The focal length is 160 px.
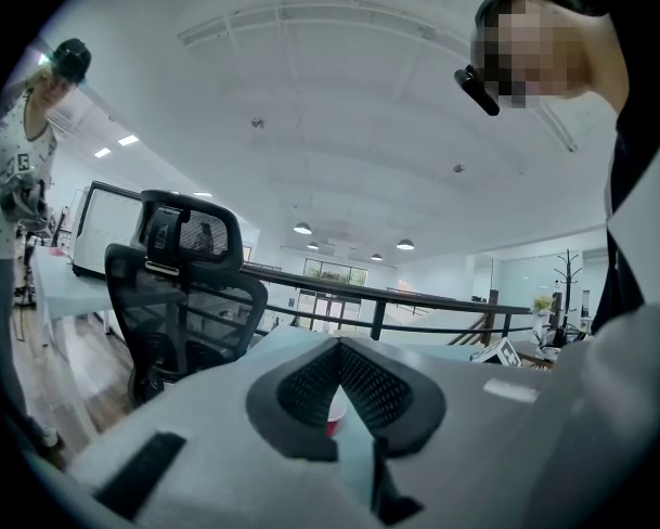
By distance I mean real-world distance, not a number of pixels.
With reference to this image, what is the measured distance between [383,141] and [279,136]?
2.078 m

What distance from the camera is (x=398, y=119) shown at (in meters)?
1.987

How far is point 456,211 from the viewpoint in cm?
385.7

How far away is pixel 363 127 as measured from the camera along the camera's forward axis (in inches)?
91.03

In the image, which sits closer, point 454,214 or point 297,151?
point 297,151

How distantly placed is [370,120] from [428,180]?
1.999m

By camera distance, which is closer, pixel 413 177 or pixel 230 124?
pixel 230 124

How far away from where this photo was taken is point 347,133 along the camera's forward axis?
2.531 m

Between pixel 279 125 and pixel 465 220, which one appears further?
pixel 465 220

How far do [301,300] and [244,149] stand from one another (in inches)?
276.32

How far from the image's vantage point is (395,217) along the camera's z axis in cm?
523.1

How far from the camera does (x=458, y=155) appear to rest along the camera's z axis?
7.336ft

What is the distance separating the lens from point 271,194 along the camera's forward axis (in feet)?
16.122

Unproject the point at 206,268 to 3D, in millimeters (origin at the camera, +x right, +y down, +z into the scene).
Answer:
(-302, 11, 349)

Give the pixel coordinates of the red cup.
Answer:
[335, 422]

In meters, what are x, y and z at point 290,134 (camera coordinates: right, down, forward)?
(-0.797, -2.582, 2.719)

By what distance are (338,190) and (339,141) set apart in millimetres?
1756

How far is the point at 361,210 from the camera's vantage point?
527.3 cm
